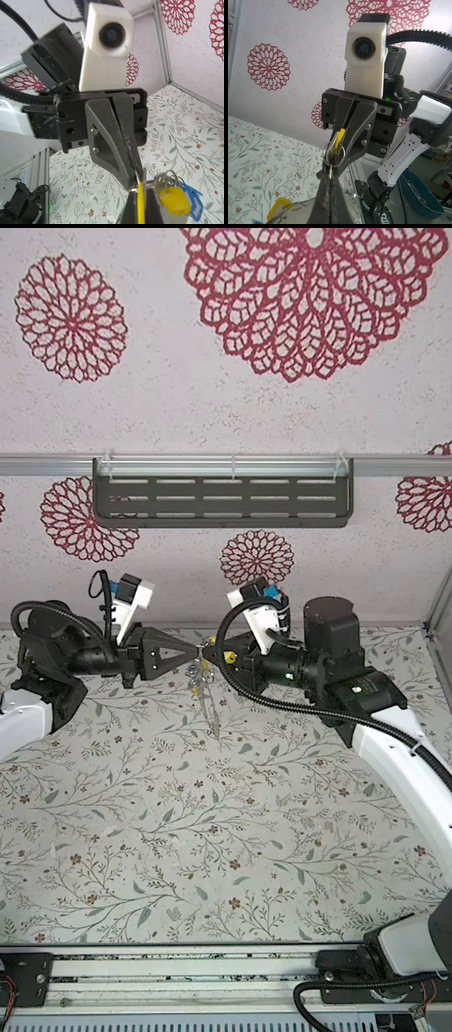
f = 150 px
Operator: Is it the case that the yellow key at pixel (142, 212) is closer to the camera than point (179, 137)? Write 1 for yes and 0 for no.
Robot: 1
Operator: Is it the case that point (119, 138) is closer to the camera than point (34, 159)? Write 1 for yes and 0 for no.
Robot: 1
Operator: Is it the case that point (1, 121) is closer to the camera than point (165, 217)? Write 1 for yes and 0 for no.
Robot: 0
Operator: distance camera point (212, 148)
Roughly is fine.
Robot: Its depth is about 43 cm.
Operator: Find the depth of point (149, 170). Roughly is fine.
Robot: Close to 48 cm.
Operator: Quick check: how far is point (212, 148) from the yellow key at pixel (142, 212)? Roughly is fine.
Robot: Estimated: 49 cm.
